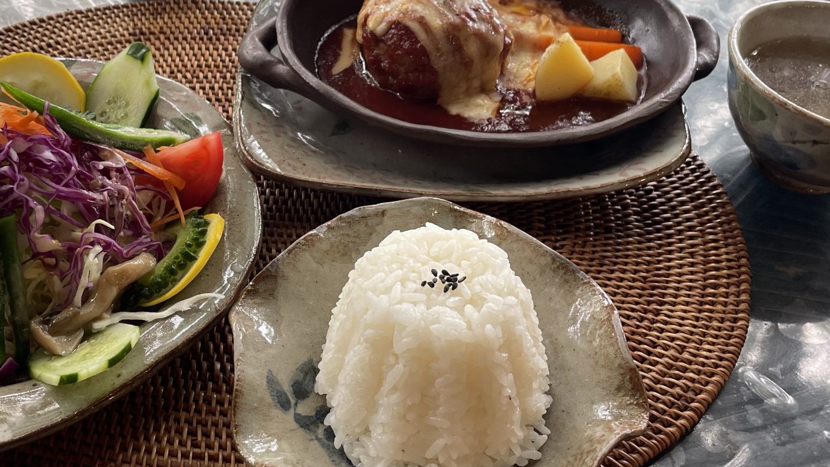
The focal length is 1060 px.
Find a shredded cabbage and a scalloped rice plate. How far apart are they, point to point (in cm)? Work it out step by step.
Shredded cabbage: pixel (45, 206), depth: about 45.1 cm
Scalloped rice plate: pixel (300, 409), depth: about 39.6 cm
Gap across the image: about 13.4 cm
Depth gap = 45.1 - 39.6 = 5.5 cm
Straight-line distance = sqrt(gap across the image^2 + depth gap^2) = sqrt(13.4^2 + 5.5^2) = 14.5 cm
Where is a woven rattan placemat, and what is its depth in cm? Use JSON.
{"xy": [192, 396], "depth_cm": 42.6}
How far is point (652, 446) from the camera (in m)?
0.409
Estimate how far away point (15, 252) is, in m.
0.436
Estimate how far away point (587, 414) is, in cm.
38.7
